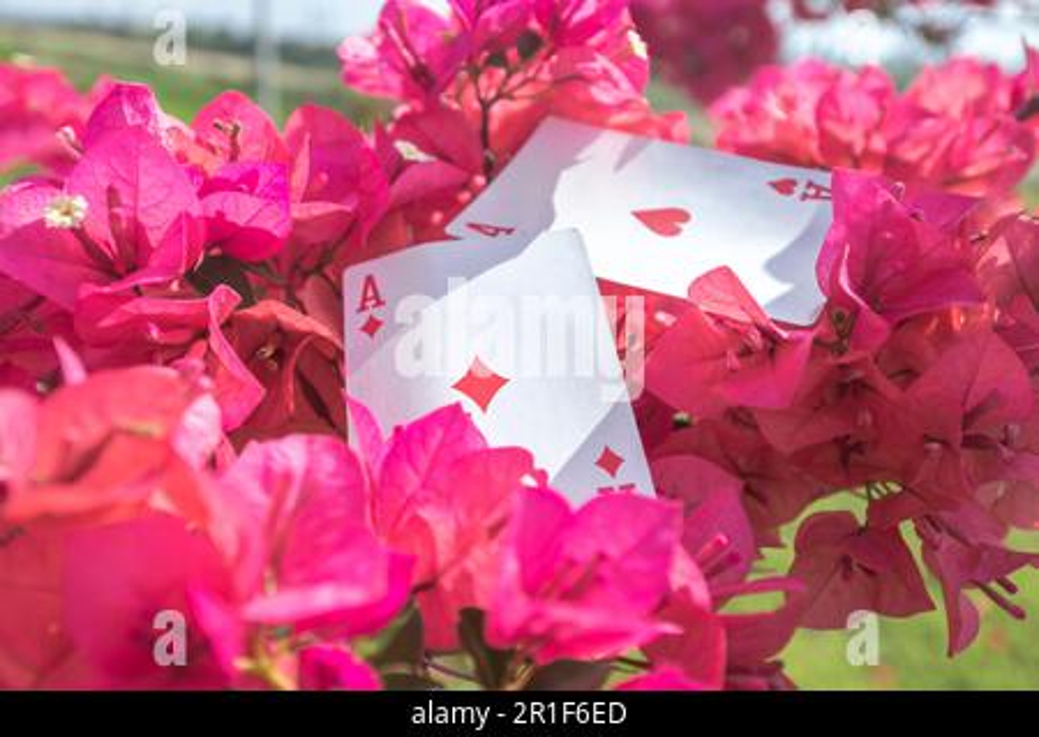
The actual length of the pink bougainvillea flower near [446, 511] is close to 4.4 centimeters.
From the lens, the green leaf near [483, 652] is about 31.6 centimeters away.
